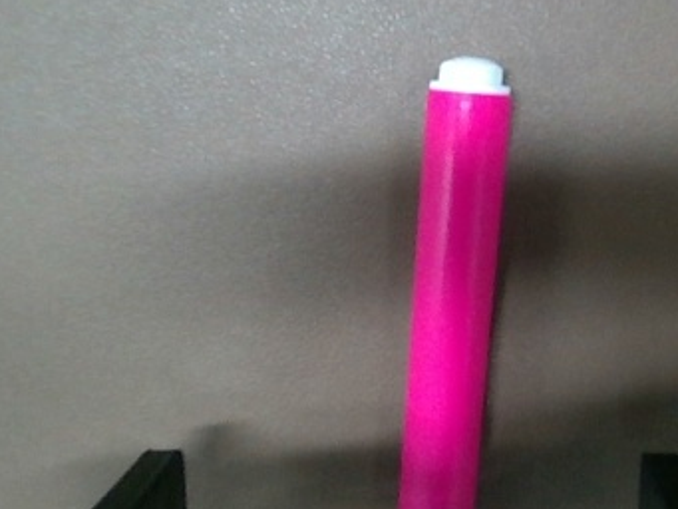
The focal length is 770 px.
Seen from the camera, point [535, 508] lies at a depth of 15.6 centimetres.
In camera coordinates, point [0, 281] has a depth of 16.6 centimetres.
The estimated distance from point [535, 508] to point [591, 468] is 1.4 centimetres.
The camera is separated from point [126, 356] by 16.5 centimetres.
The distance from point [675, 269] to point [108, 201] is 11.1 centimetres.
